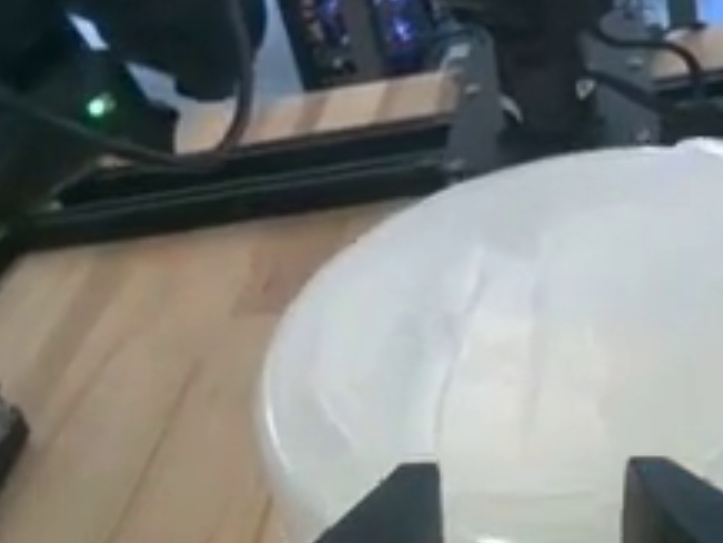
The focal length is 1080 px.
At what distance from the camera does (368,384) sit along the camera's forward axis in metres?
0.15

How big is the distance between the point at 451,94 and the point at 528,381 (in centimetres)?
63.6

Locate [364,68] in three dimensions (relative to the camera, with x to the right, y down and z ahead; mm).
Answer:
(10, -364, 1956)

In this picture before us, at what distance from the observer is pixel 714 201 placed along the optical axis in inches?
6.59

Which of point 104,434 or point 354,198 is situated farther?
point 354,198

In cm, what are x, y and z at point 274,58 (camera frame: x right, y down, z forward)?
(-24.8, -62.6, 322.4)

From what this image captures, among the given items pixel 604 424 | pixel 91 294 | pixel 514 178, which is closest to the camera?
pixel 604 424

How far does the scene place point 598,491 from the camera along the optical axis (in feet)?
0.42

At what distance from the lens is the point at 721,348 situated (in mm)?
142

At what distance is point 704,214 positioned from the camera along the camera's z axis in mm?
165

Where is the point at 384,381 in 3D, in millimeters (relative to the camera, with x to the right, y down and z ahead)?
(4, 16, 152)

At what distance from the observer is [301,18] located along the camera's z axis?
2.52 meters

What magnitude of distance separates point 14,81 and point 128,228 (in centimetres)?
29.0

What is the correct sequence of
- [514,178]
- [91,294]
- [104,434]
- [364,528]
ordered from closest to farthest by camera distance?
[364,528] → [514,178] → [104,434] → [91,294]

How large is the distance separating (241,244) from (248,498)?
0.23 m

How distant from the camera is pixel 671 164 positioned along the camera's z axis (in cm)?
18.0

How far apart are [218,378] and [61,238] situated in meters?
0.23

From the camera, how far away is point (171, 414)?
537 mm

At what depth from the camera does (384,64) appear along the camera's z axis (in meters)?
1.99

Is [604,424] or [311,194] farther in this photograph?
[311,194]

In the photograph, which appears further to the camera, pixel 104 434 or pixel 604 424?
pixel 104 434

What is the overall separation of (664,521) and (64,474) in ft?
1.53

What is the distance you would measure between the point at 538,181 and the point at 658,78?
1.653ft
